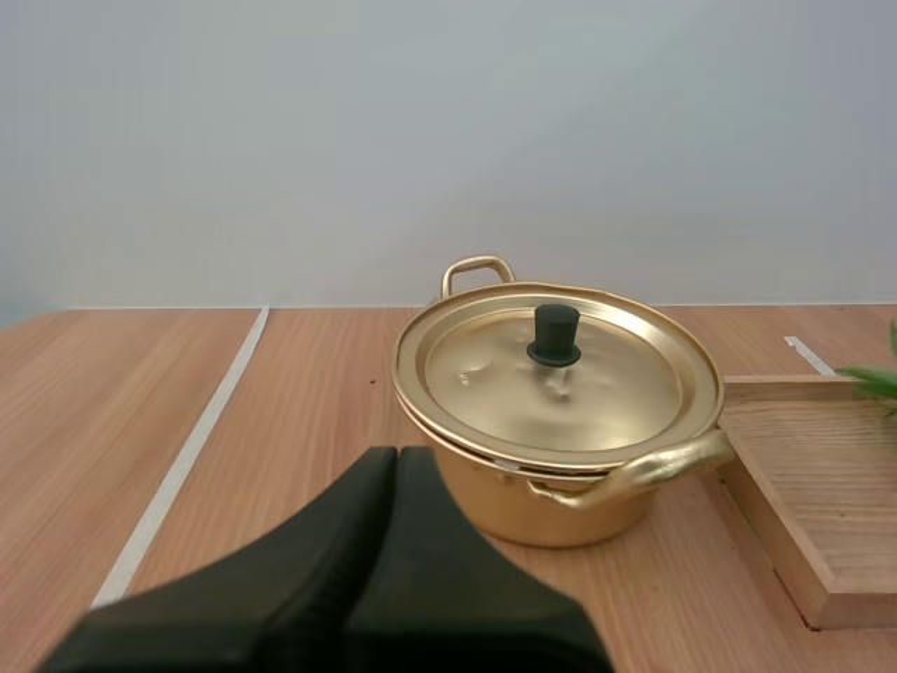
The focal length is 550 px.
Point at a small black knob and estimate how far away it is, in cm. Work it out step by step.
Location: (552, 349)
Endpoints: (554, 304), (554, 366)
Apparent size = 366 - 304 = 62 px
Real size ≈ 3.1 cm
Distance from the camera = focal length * real size / apparent size = 550 * 3.1 / 62 = 27.5 cm
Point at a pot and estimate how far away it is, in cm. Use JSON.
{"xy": [562, 400], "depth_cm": 25.7}
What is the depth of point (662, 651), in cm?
22.8
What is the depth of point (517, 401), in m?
0.26
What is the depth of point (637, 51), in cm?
39.5
